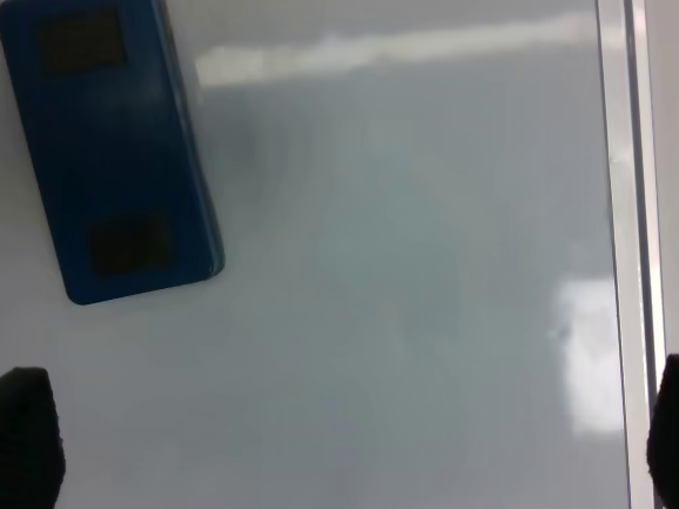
Query: the surface at (542, 268) further than 18 cm from cam
Result: yes
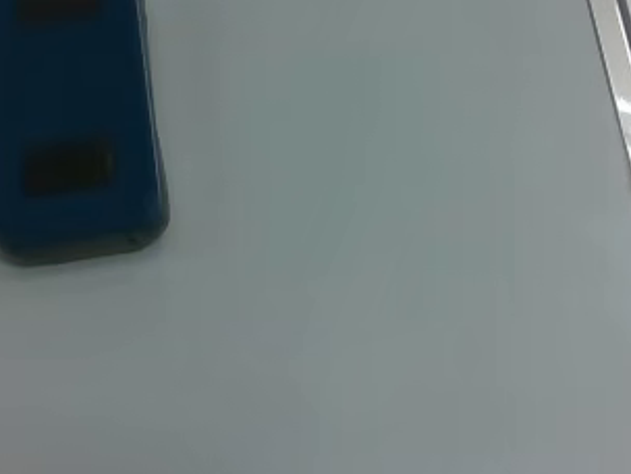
Query: the surface at (401, 57) further than 92 cm from cam
Result: no
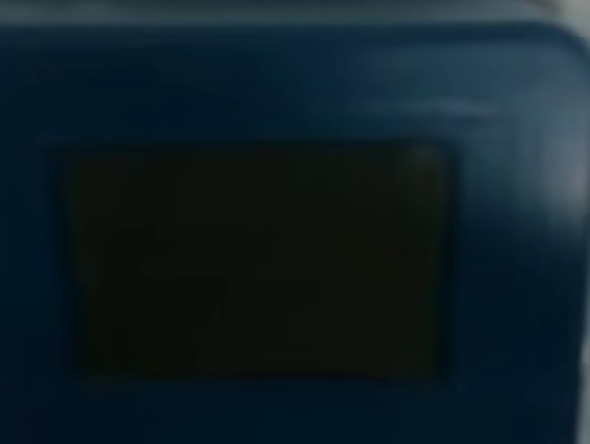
Query: the surface at (383, 208) further than 4 cm from cam
Result: yes
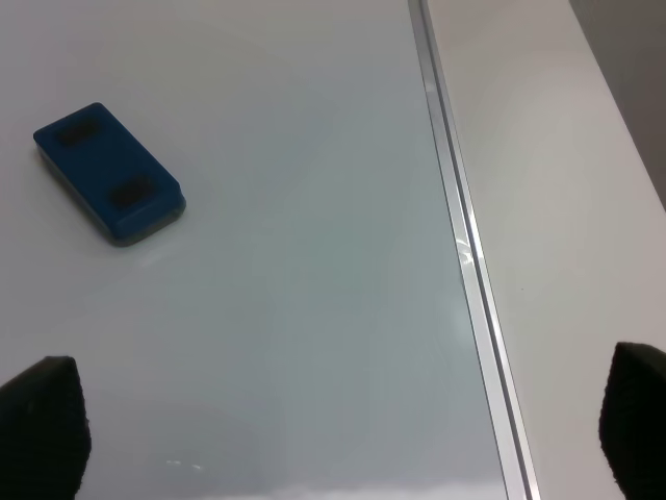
Query: the surface at (290, 378) further than 70 cm from cam
Result: no
